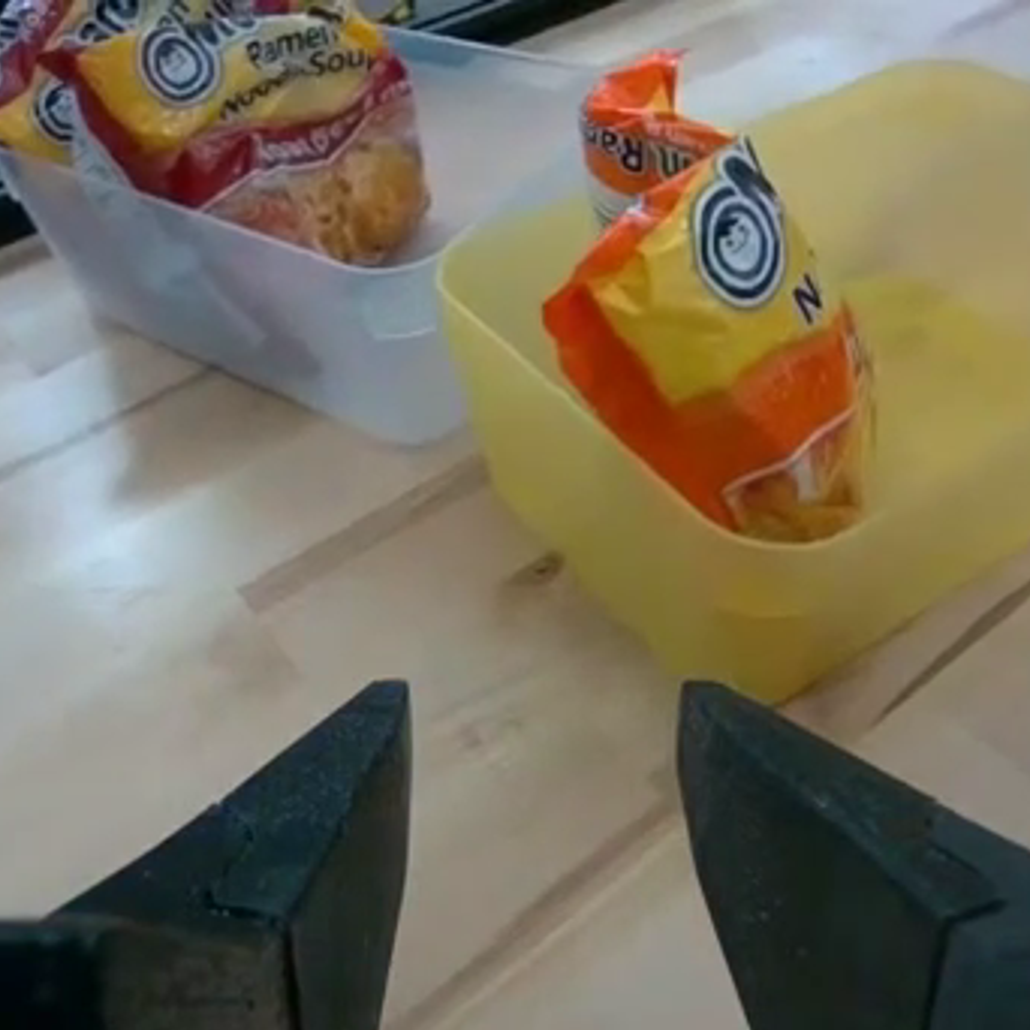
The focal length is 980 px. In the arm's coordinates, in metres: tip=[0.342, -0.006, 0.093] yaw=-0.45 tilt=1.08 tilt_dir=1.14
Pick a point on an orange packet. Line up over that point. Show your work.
Orange packet: pixel (727, 332)
Going straight down, the gripper lands at: (529, 1011)
Error right in the picture: about 0.040 m
Error up in the picture: about 0.092 m
Picture right, in the arm's axes = (cos(yaw), sin(yaw)) = (cos(-0.45), sin(-0.45)) = (0.900, -0.435)
Picture up, in the arm's axes = (-sin(yaw), cos(yaw)) = (0.435, 0.900)
Move = error right * picture right + error up * picture up = 0.040 * (0.900, -0.435) + 0.092 * (0.435, 0.900) = (0.076, 0.065) m
Goal = tip + move = (0.342, -0.006) + (0.076, 0.065) = (0.418, 0.059) m
Distance to move = sqrt(0.076^2 + 0.065^2) = 0.100 m
Lined up already (within 0.02 m)? 0.100 >= 0.02, so no
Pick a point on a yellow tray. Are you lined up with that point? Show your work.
Yellow tray: pixel (992, 272)
Going straight down, the gripper lands at: (529, 1011)
Error right in the picture: about 0.155 m
Error up in the picture: about 0.210 m
Picture right, in the arm's axes = (cos(yaw), sin(yaw)) = (cos(-0.45), sin(-0.45)) = (0.900, -0.435)
Picture up, in the arm's axes = (-sin(yaw), cos(yaw)) = (0.435, 0.900)
Move = error right * picture right + error up * picture up = 0.155 * (0.900, -0.435) + 0.210 * (0.435, 0.900) = (0.231, 0.122) m
Goal = tip + move = (0.342, -0.006) + (0.231, 0.122) = (0.573, 0.116) m
Distance to move = sqrt(0.231^2 + 0.122^2) = 0.261 m
Lined up (within 0.02 m)? 0.261 >= 0.02, so no
